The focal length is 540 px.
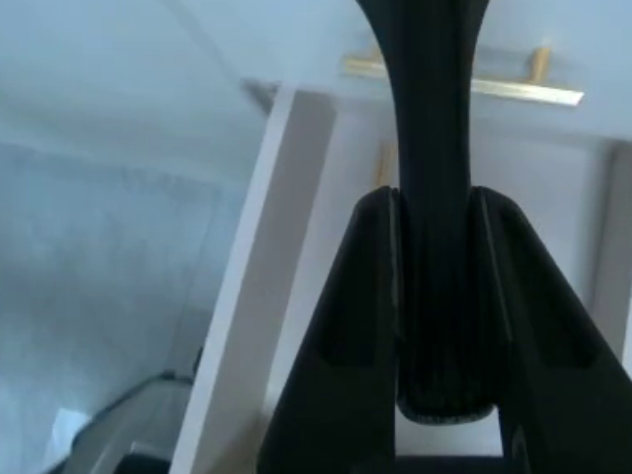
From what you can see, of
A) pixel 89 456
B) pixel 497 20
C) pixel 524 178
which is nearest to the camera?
pixel 497 20

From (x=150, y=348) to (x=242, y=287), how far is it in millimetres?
638

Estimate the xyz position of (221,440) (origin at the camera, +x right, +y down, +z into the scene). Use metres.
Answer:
(-0.086, 0.191, 0.526)

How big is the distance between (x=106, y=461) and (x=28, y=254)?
563 millimetres

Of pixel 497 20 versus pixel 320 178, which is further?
pixel 320 178

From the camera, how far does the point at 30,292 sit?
3.861 feet

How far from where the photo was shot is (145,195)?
1.163 meters

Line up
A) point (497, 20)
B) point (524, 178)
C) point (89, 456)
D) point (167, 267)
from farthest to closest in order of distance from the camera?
point (167, 267) → point (89, 456) → point (524, 178) → point (497, 20)

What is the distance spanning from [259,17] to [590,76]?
0.206 meters

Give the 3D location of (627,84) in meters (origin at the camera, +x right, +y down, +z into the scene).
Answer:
(0.191, -0.094, 0.301)

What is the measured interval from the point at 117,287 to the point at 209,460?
68.8 cm

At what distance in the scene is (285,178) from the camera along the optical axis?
1.776ft

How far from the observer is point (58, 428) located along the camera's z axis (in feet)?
3.591

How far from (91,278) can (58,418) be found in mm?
267

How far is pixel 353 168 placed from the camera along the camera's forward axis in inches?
24.63

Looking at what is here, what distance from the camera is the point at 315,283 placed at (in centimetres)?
62.1

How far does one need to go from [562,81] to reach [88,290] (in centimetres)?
104.2

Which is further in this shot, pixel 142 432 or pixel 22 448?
pixel 22 448

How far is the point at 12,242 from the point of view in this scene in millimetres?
1214

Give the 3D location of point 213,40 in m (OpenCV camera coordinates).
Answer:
(-0.068, -0.133, 0.371)

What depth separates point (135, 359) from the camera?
1.077 m

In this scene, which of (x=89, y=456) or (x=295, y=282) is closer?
(x=295, y=282)

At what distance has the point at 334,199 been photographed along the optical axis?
0.631 m
